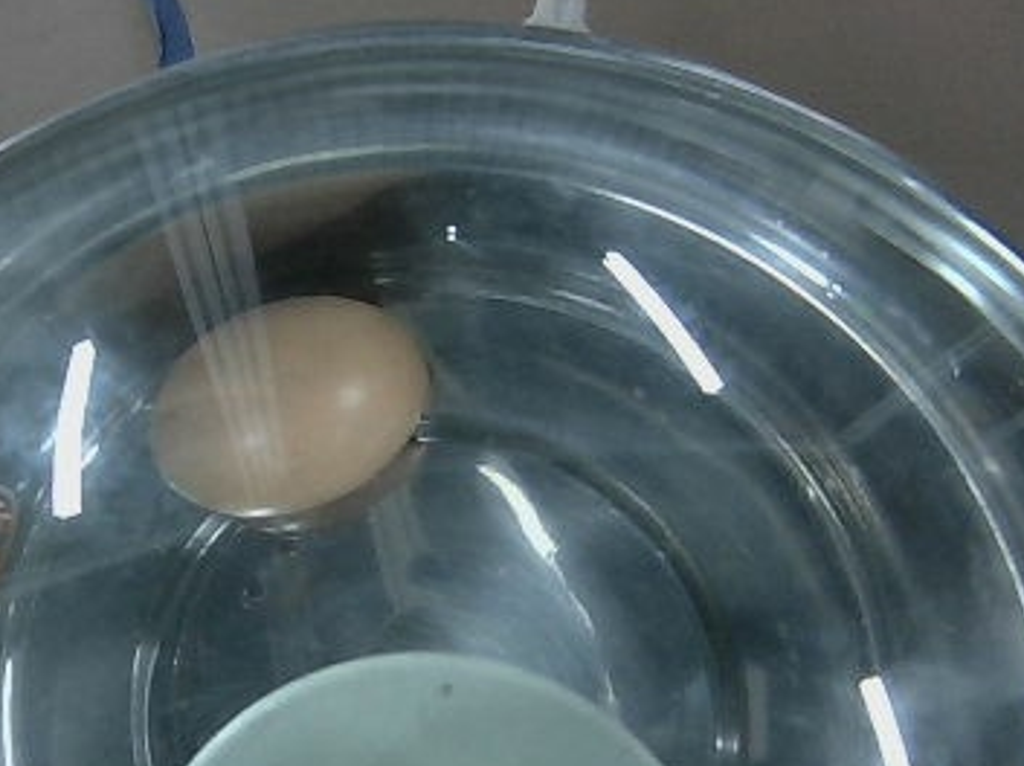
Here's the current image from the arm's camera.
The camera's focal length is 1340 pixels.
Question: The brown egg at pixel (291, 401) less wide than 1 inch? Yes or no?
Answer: no

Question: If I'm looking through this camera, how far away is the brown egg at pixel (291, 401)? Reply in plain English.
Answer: The brown egg at pixel (291, 401) is at a depth of 10.2 inches.

